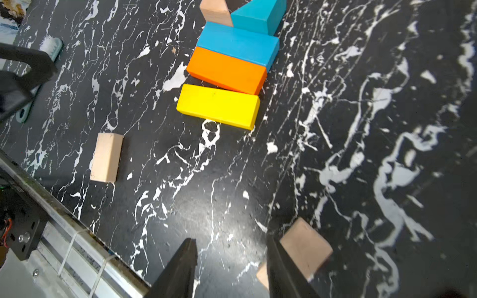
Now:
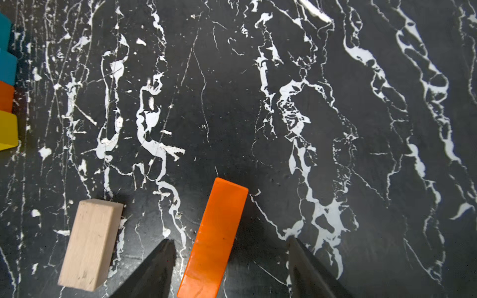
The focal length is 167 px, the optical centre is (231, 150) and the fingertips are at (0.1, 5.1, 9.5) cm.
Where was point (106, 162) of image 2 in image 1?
[326, 190]
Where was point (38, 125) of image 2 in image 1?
[274, 119]
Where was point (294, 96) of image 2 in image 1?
out of view
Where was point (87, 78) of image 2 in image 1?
[339, 94]
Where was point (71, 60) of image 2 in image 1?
[330, 69]
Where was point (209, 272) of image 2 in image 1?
out of view
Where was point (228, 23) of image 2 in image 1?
out of view
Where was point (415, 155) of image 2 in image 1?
out of view
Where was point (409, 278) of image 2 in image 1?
out of view
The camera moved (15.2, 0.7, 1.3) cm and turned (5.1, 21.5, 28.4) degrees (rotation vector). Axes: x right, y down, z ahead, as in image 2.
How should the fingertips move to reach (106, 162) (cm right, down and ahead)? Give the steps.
Match in image 1: (326, 190)
Lens distortion: small
Without the rotation = (326, 190) rotated by (-5.1, -21.5, -28.4) degrees = (267, 169)
Disparity in x = 267 - 106 = 161 px
Pixels from centre = 267 - 231 = 36 px
Depth = (focal length * move right - pixels from centre * move ahead) / disparity = (167 * 15.2 - 36 * 1.3) / 161 = (2538.4 - 46.8) / 161 = 2491.6 / 161 = 15.5 cm
Right of the camera = (x - centre x) * depth / focal length = (106 - 231) * 15.5 / 167 = -11.6 cm
Down from the camera = (y - centre y) * depth / focal length = (162 - 150) * 15.5 / 167 = 1.1 cm
From the fingertips = (right, down, depth) - fingertips = (-11.6, 1.1, 15.5) - (0.1, 5.1, 9.5) = (-11.7, -4.0, 6.0) cm
Between the fingers? no
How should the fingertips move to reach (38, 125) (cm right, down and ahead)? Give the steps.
Match in image 1: (274, 119)
Lens distortion: small
Without the rotation = (274, 119) rotated by (-5.1, -21.5, -28.4) degrees = (197, 133)
Disparity in x = 197 - 38 = 159 px
Pixels from centre = 197 - 231 = -34 px
Depth = (focal length * move right - pixels from centre * move ahead) / disparity = (167 * 15.2 - (-34) * 1.3) / 159 = (2538.4 - (-44.2)) / 159 = 2582.6 / 159 = 16.2 cm
Right of the camera = (x - centre x) * depth / focal length = (38 - 231) * 16.2 / 167 = -18.7 cm
Down from the camera = (y - centre y) * depth / focal length = (125 - 150) * 16.2 / 167 = -2.4 cm
From the fingertips = (right, down, depth) - fingertips = (-18.7, -2.4, 16.2) - (0.1, 5.1, 9.5) = (-18.8, -7.5, 6.7) cm
Between the fingers? no
